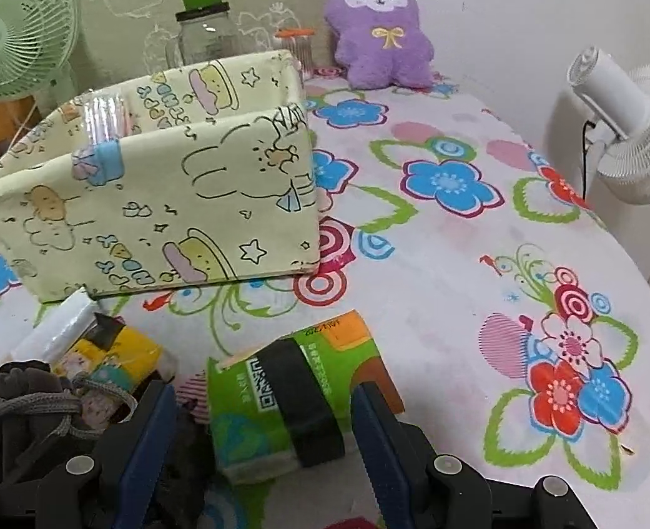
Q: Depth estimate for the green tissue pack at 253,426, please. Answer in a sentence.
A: From the lens, the green tissue pack at 253,426 is about 12.4 centimeters away.
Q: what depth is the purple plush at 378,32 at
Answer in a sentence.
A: The estimated depth of the purple plush at 378,32 from the camera is 43.2 centimeters.
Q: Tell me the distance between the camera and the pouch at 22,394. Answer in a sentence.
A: The depth of the pouch at 22,394 is 10.0 centimeters.
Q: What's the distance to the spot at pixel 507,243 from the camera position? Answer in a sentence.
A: The range from the camera to the spot at pixel 507,243 is 22.8 centimeters.
